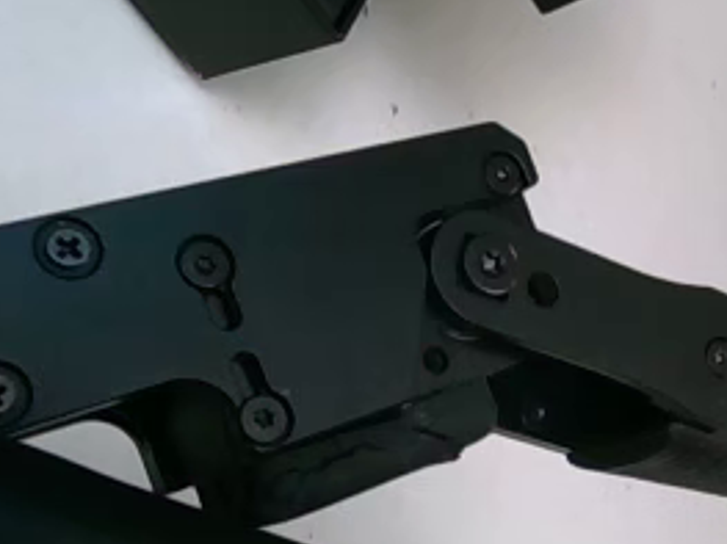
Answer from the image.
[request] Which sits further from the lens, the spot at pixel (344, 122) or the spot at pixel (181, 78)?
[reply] I think the spot at pixel (344, 122).
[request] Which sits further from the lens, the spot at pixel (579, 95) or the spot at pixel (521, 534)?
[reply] I think the spot at pixel (579, 95).
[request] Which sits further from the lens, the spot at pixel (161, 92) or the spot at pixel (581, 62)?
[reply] I think the spot at pixel (581, 62).
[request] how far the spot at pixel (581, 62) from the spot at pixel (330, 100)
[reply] Roughly 135 mm.
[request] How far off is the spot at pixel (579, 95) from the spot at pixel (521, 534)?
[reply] Around 150 mm.
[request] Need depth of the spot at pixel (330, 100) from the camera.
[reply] 272 mm or so.
